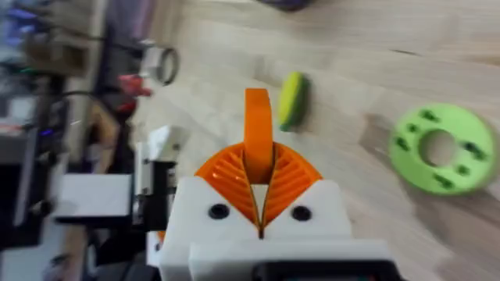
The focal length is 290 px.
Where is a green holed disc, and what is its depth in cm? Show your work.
Position in the image: (454, 179)
Endpoints: (442, 104), (442, 194)
Apparent size = 194 - 104 = 90 px
Real size ≈ 8.9 cm
Distance from the camera = focal length × real size / apparent size = 290 × 8.9 / 90 = 28.7 cm
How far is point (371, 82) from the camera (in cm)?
36.2
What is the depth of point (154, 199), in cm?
38.7
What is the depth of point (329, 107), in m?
0.40
